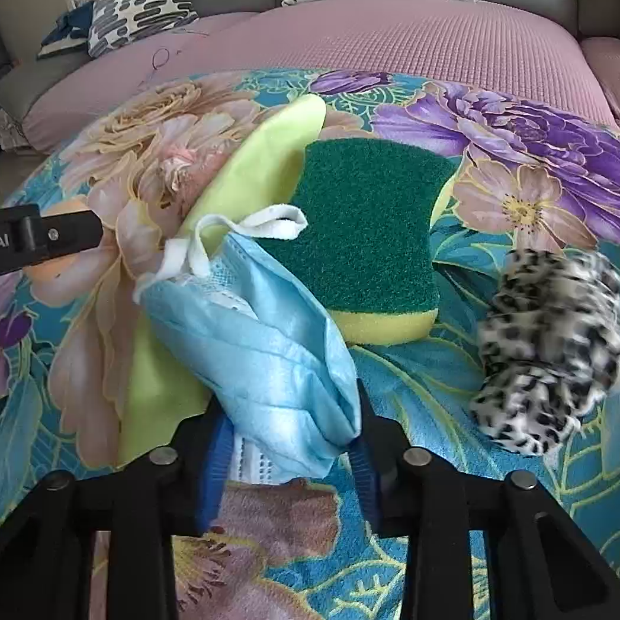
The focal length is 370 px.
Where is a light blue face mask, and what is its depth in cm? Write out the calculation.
Pixel: (237, 318)
Opposite edges: (192, 371), (334, 323)
Apparent span = sqrt((334 - 192)^2 + (371 - 323)^2) = 150 px
Physical span ≈ 4.1 cm
Distance from the camera = focal length * physical span / apparent span = 370 * 4.1 / 150 = 10.1 cm
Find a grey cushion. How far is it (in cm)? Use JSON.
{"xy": [23, 86], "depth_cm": 93.4}
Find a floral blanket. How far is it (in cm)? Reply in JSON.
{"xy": [34, 348], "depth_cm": 18.7}
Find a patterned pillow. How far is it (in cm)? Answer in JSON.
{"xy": [145, 3], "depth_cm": 78.5}
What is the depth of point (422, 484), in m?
0.066
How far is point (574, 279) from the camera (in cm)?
8.6
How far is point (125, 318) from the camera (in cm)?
18.5
